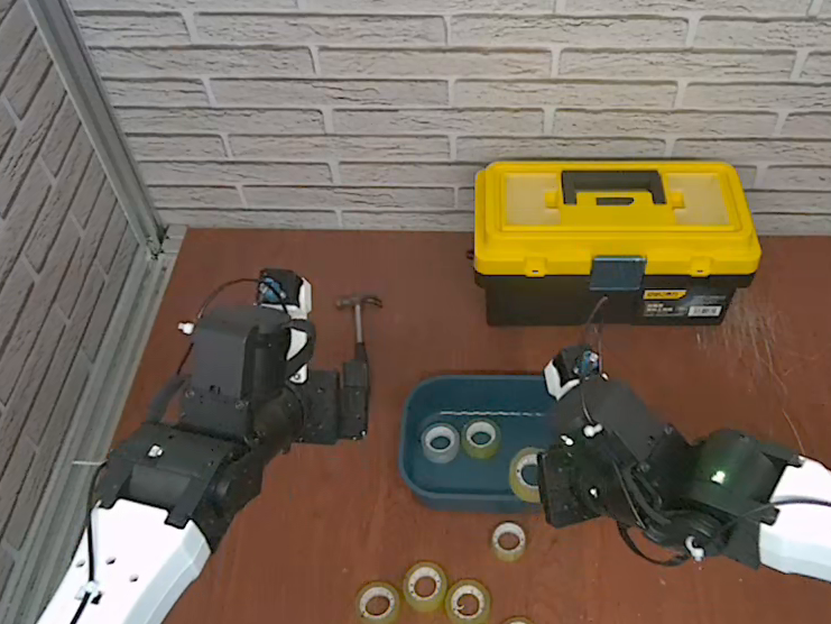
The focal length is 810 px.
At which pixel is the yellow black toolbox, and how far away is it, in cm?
(555, 241), 100.7 cm
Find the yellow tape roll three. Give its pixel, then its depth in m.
(426, 584), 0.890 m
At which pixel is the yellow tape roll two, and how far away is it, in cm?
(376, 604), 87.9 cm
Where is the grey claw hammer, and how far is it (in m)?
(359, 304), 1.138 m
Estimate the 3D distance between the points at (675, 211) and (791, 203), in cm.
29.9
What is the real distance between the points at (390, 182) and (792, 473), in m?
0.814
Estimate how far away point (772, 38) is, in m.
1.021
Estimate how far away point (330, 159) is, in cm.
116.5
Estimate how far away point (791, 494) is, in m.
0.523
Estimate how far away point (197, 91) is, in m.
1.082
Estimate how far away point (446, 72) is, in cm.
106.1
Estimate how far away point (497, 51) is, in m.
1.029
